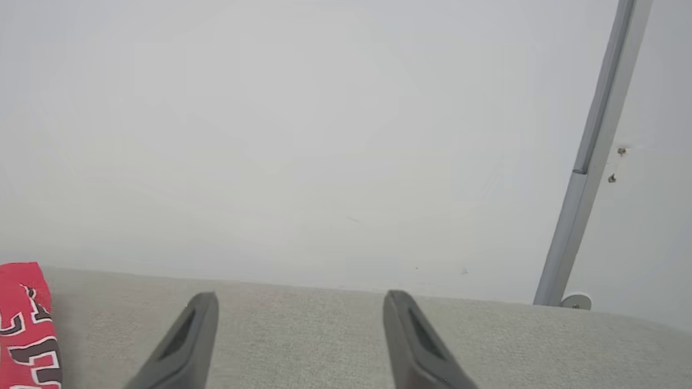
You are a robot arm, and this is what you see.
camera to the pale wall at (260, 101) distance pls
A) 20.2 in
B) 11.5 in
A
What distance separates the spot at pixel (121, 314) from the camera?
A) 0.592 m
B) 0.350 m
B
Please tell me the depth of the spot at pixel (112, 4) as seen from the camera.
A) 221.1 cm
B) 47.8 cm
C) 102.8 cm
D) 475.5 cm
B
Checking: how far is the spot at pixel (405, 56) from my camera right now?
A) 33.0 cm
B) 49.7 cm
B
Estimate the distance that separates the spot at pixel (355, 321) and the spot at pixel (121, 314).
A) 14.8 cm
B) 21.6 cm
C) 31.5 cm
B
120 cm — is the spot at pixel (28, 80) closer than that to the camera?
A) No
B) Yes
B
